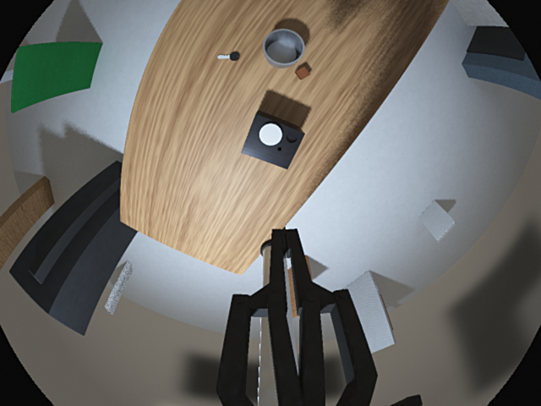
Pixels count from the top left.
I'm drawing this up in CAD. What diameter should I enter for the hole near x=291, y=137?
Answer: Approx. 21 mm.
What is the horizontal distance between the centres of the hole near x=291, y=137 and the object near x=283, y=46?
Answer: Approx. 171 mm.
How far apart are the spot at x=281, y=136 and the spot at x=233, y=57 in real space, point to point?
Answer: Approx. 200 mm.
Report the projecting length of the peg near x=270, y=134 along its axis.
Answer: Approx. 7 mm.
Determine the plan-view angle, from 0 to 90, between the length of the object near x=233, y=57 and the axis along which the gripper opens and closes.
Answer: Approx. 13 degrees.
